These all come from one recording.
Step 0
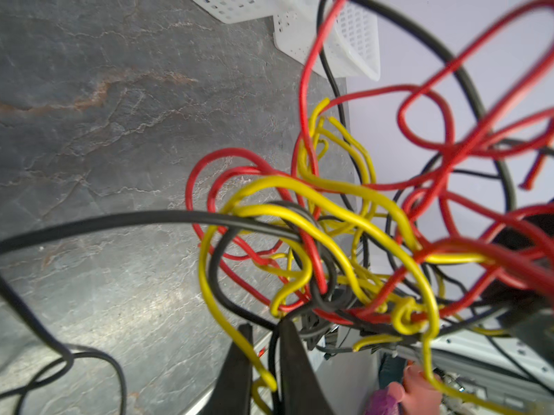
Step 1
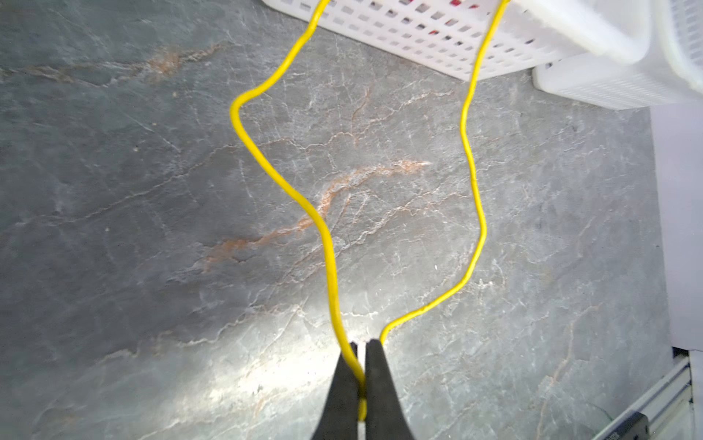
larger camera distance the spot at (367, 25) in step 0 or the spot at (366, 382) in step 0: the spot at (366, 382) in step 0
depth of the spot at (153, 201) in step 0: 200 mm
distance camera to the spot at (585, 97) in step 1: 286 mm
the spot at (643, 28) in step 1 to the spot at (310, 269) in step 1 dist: 247 mm
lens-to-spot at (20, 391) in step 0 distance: 131 mm
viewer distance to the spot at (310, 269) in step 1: 161 mm
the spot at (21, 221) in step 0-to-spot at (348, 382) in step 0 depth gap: 420 mm
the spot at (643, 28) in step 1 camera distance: 150 mm
